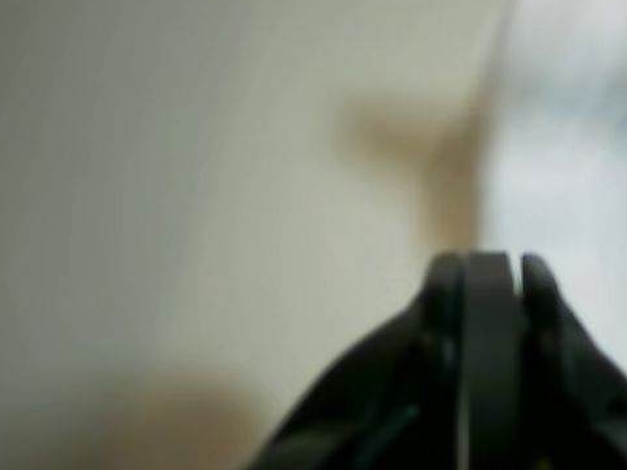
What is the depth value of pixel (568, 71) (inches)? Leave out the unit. 7.1
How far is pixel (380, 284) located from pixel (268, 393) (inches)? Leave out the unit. 1.5
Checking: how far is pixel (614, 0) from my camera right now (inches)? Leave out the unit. 7.2
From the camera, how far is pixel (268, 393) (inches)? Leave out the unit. 6.9
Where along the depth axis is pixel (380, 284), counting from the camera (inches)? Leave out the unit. 7.0
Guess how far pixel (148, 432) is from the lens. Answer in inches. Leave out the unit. 7.2
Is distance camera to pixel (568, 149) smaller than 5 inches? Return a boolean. false
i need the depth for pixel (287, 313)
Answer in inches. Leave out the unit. 7.2
